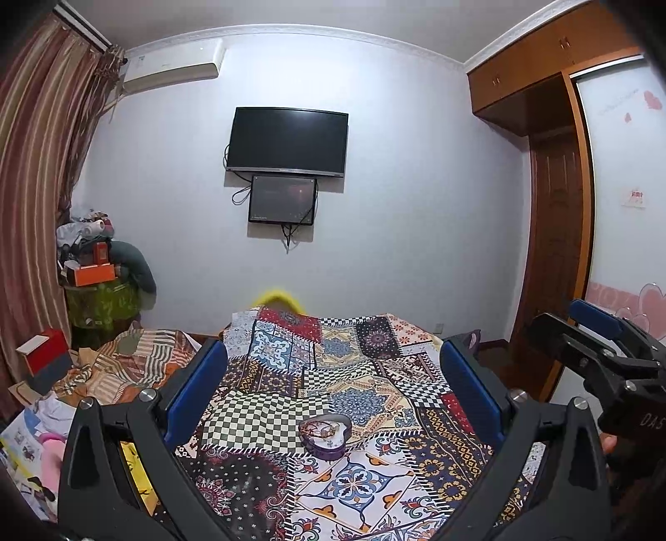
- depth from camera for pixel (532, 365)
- ~1.50m
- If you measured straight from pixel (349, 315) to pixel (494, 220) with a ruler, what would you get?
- ~1.40m
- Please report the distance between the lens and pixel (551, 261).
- ~1.50m
